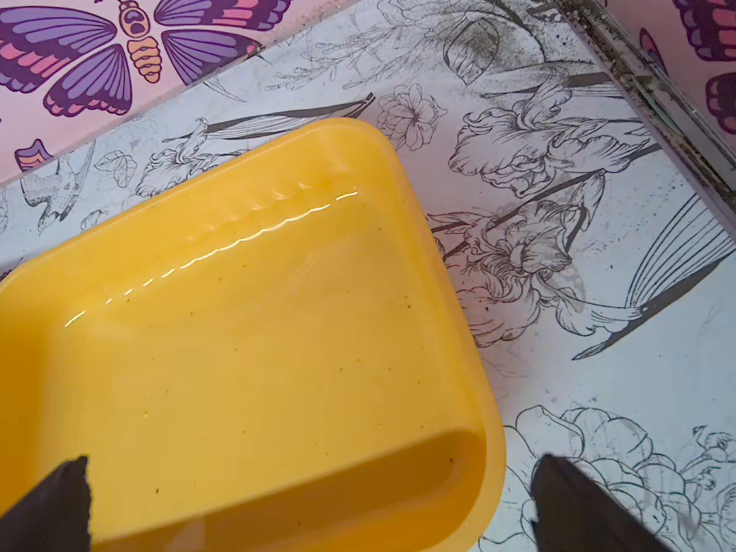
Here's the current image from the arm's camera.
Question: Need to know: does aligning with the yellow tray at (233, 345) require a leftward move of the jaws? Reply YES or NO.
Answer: YES.

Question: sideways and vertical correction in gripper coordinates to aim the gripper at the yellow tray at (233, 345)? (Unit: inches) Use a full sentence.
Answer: The alignment correction needed for the yellow tray at (233, 345) in the gripper's own frame is 2.5 inches left and 5.8 inches down.

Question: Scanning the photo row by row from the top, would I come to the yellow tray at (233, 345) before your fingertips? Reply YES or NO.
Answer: YES.

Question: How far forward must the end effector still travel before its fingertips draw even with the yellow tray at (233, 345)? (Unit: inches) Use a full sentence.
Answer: Only counting the approach direction, the yellow tray at (233, 345) is forward of the fingertip plane by 8.6 inches.

